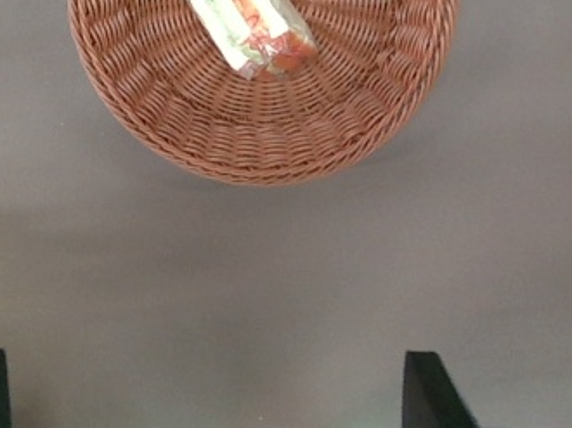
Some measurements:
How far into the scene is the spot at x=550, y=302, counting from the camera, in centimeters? Approx. 65 centimeters.
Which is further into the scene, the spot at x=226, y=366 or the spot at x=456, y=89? The spot at x=226, y=366.
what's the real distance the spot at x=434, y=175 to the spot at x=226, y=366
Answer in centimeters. Approx. 28 centimeters.
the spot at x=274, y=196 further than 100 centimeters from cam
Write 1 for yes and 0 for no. 0
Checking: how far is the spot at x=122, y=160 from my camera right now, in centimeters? Approx. 60 centimeters.
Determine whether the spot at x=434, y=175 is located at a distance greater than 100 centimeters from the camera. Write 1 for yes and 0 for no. 0
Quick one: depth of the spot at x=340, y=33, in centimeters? Approx. 54 centimeters.
